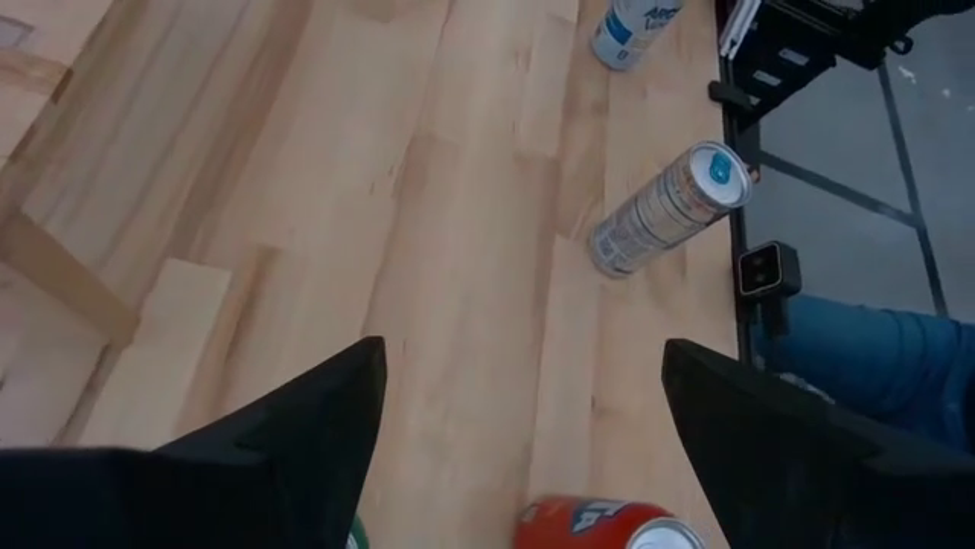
What's the grasp width for the blue-and-silver can at x=698, y=189?
50 millimeters
Next, the distance between the red can at x=567, y=523 and the blue-and-silver can at x=698, y=189.
223 millimeters
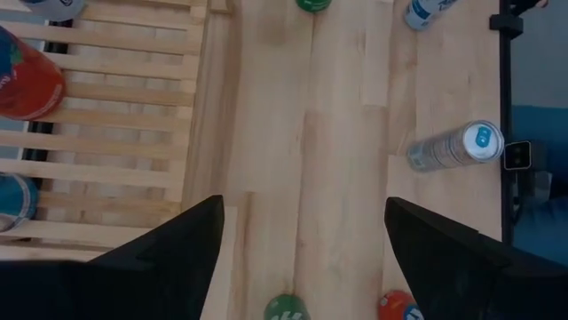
Next, the distance between the red can at x=32, y=80 and the blue can at x=19, y=190.
93 millimeters
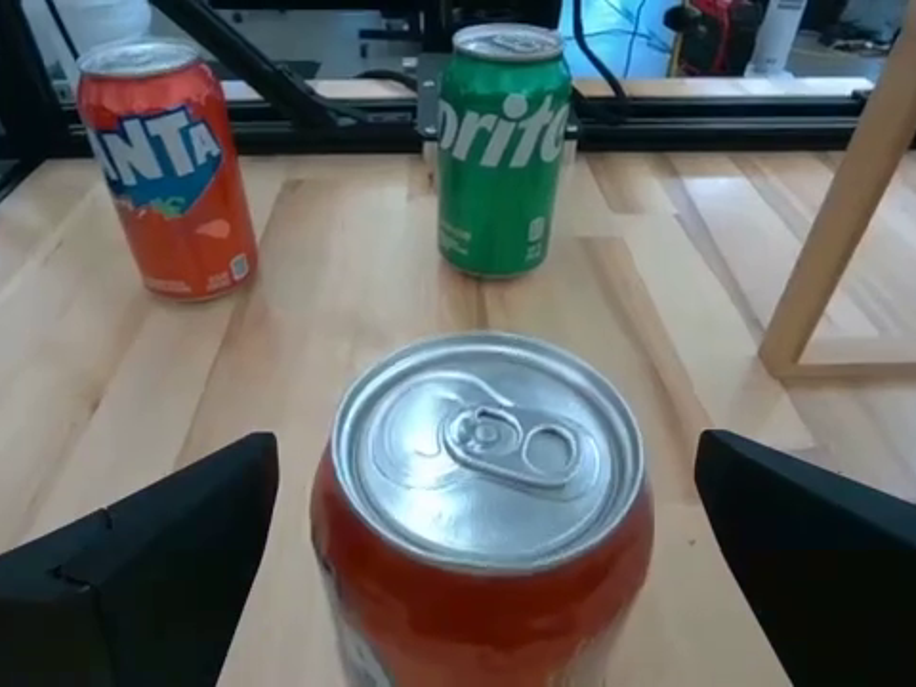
Next, the distance between the green can at x=506, y=79 and the red can at x=149, y=98.
159 millimeters
